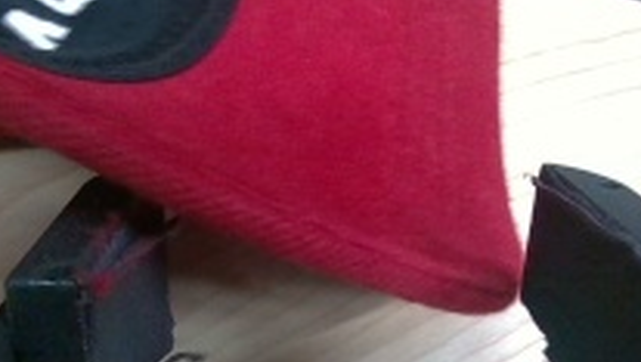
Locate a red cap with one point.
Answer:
(314,54)

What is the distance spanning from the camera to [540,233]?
100mm

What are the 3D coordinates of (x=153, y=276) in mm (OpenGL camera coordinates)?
(-22, -13, -87)

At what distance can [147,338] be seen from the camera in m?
0.087

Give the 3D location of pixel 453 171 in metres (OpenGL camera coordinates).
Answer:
(0.029, 0.002, -0.150)

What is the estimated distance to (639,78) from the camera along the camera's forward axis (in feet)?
0.670

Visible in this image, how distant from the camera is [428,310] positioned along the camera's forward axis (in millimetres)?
147

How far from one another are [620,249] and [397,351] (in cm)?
6.7

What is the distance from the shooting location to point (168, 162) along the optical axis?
0.084m

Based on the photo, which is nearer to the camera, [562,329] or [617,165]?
[562,329]

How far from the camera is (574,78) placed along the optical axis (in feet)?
0.641

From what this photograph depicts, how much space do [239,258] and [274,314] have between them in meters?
0.014

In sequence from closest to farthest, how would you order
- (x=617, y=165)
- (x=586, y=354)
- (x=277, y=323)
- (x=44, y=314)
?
(x=44, y=314)
(x=586, y=354)
(x=277, y=323)
(x=617, y=165)

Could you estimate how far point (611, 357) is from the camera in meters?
0.084

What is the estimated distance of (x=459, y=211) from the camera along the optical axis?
0.460 ft

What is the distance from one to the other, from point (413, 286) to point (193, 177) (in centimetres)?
3.9

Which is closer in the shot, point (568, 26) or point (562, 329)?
point (562, 329)
